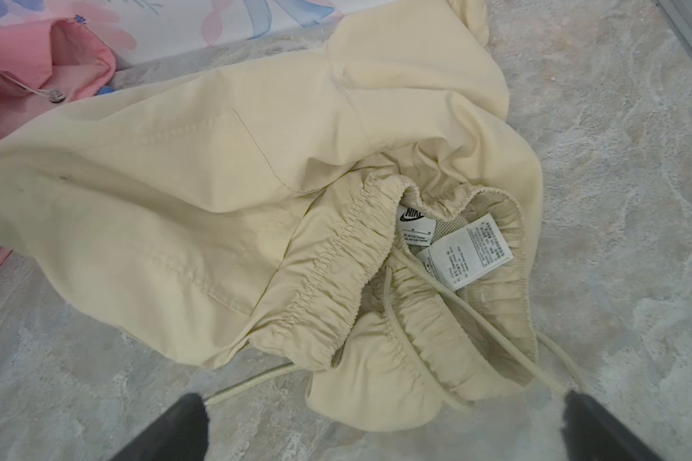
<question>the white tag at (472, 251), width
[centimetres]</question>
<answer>approximately 3.8 cm</answer>
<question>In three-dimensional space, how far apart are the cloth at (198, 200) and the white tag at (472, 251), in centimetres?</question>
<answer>approximately 19.5 cm</answer>
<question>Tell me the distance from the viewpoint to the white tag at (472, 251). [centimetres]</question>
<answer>approximately 27.3 cm</answer>
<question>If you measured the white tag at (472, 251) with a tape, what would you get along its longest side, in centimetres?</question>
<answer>approximately 5.8 cm</answer>
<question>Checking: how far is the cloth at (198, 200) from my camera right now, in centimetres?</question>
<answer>approximately 26.1 cm</answer>
